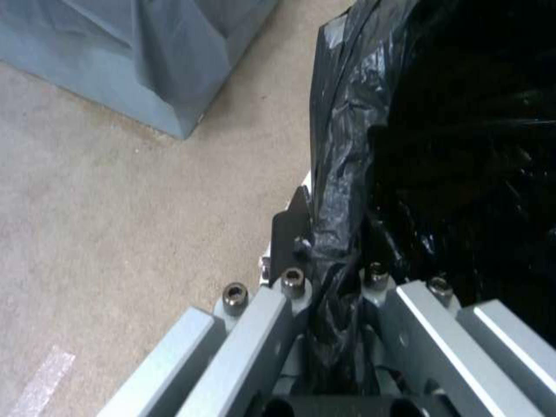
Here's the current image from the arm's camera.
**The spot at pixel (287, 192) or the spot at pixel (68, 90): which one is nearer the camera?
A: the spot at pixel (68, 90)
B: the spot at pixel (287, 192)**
B

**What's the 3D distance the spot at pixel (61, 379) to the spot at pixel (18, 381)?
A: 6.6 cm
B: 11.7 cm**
A

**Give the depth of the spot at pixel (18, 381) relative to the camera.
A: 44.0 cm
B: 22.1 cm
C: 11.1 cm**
A

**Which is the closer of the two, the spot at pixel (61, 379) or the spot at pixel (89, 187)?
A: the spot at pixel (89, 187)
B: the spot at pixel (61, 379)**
B

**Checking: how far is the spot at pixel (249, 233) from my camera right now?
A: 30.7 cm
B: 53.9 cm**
B

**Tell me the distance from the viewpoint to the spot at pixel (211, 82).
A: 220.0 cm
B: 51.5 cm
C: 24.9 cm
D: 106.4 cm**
B

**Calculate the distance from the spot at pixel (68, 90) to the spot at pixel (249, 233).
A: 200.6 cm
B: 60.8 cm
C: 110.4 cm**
B

